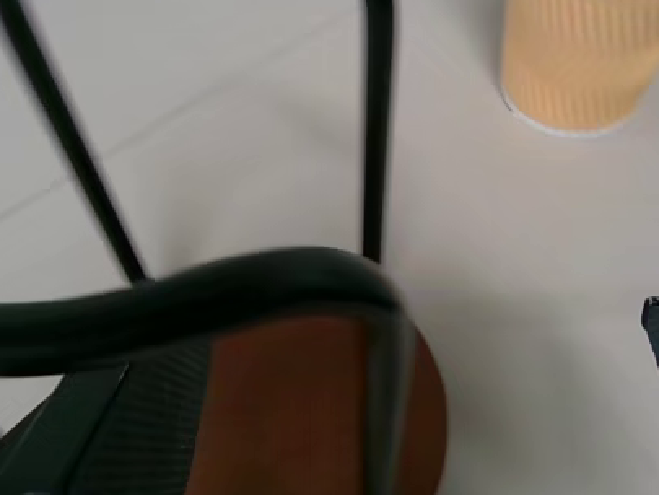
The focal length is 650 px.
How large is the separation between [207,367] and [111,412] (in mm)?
33

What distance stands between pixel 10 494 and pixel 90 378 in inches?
0.61

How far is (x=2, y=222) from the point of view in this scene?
0.759 feet

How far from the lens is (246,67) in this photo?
27.6cm

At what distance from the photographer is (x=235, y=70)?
27.5 cm

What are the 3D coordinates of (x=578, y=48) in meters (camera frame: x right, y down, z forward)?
(0.083, -0.067, 0.212)

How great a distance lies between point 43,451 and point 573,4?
198mm

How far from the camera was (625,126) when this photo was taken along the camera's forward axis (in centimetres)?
24.6

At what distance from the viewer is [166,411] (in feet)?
0.269

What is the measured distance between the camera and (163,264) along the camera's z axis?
0.689 ft

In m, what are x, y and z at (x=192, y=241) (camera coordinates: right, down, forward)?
(-0.045, -0.002, 0.215)

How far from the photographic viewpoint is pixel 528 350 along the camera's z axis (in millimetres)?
175

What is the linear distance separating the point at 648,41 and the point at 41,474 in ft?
0.719

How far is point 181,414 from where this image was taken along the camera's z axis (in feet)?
0.289

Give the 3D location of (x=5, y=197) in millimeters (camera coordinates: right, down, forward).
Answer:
(-117, -18, 238)

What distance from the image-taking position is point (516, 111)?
24.9cm

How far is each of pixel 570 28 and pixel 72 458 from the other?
0.660 feet

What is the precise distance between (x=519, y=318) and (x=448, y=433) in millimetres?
44
